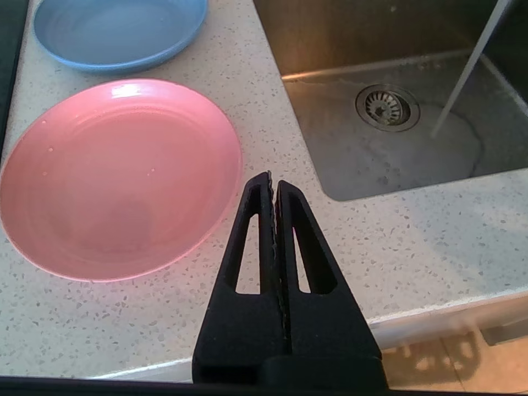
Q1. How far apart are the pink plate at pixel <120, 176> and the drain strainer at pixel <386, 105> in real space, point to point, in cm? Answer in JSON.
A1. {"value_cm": 55.5}

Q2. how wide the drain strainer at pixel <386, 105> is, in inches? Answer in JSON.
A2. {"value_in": 4.6}

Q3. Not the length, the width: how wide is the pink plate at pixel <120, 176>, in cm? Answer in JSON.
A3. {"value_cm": 19.6}

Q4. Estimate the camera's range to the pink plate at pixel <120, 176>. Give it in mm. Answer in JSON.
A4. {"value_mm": 316}

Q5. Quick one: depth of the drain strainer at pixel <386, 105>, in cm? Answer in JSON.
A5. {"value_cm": 68.1}

